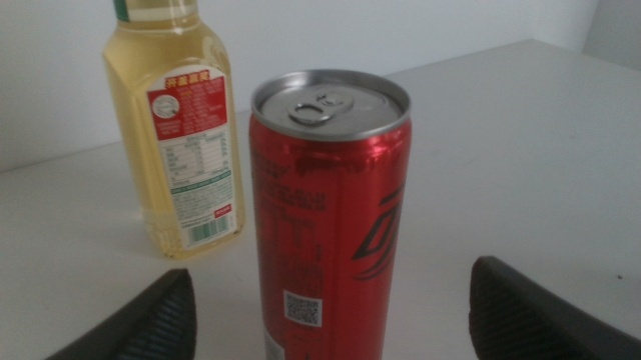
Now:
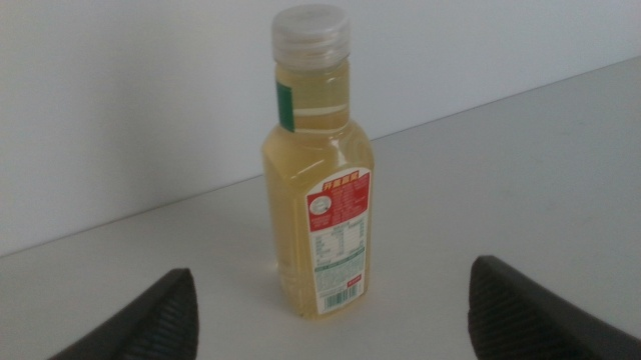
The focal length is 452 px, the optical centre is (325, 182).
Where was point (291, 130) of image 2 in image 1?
[126, 19]
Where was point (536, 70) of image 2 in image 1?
[428, 44]
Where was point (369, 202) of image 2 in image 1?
[228, 114]
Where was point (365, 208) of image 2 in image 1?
[224, 120]
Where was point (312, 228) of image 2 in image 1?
[160, 136]
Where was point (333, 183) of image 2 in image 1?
[177, 80]
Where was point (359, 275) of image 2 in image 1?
[228, 205]
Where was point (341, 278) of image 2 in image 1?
[205, 205]
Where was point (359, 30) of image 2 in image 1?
out of view
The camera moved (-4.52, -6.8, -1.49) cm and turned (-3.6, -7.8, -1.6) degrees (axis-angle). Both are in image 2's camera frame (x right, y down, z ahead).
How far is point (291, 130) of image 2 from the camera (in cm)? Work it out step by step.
Match in image 1: (126, 19)
Lens distortion: small
Without the rotation = (126, 19) rotated by (3.6, 7.8, 1.6) degrees = (197, -10)
Parallax in y = -10 - 130 = -140 px
Pixels from centre = -10 - 182 = -192 px
Depth = (focal length × move down - pixels from centre × move ahead) / parallax = (452 × (-6.8) - (-192) × (-1.49)) / (-140) = (-3073.6 - 286.08) / (-140) = -3359.68 / (-140) = 24.0 cm
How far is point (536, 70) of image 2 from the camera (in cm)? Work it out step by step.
Match in image 1: (428, 44)
Lens distortion: small
Without the rotation = (428, 44) rotated by (3.6, 7.8, 1.6) degrees = (503, 10)
Parallax in y = 10 - 70 = -60 px
Pixels from centre = 10 - 182 = -172 px
Depth = (focal length × move down - pixels from centre × move ahead) / parallax = (452 × (-6.8) - (-172) × (-1.49)) / (-60) = (-3073.6 - 256.28) / (-60) = -3329.88 / (-60) = 55.5 cm
